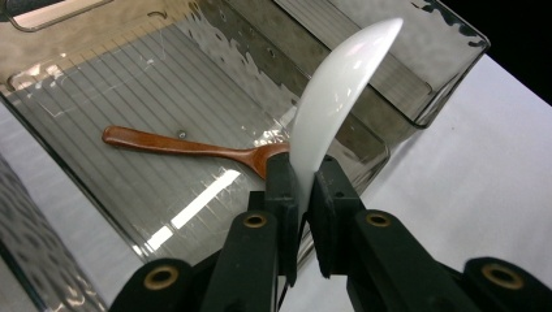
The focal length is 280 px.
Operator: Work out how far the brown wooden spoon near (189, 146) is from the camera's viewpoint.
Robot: Around 22.7 centimeters.
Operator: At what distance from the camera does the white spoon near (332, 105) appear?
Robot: 8.4 centimeters from the camera.
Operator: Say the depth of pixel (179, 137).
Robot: 23.9 centimeters or so.
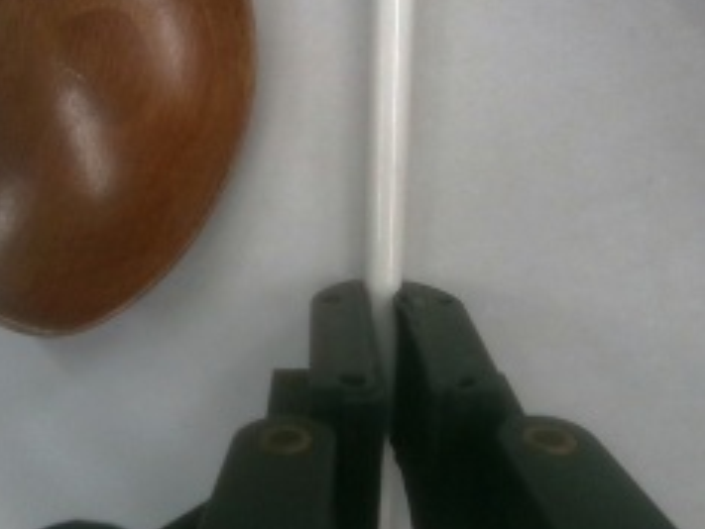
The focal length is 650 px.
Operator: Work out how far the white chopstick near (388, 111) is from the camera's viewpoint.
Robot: Around 10.4 centimeters.
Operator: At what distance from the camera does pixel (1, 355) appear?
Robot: 10.9 centimeters from the camera.
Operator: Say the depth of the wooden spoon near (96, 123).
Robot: 8.7 centimeters or so.
